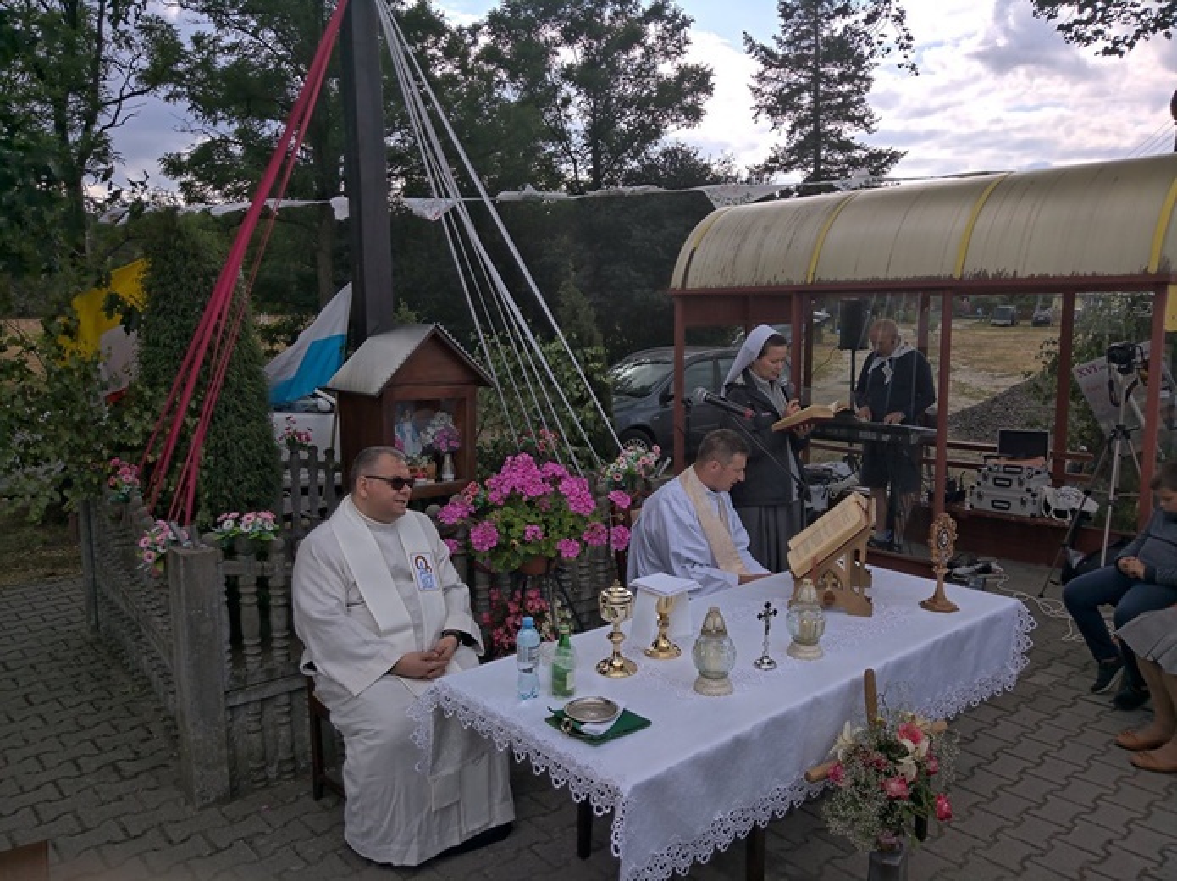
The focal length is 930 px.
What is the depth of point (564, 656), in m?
3.104
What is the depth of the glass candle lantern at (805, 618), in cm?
345.9
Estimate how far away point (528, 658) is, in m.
3.155
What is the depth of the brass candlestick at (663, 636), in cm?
346.5
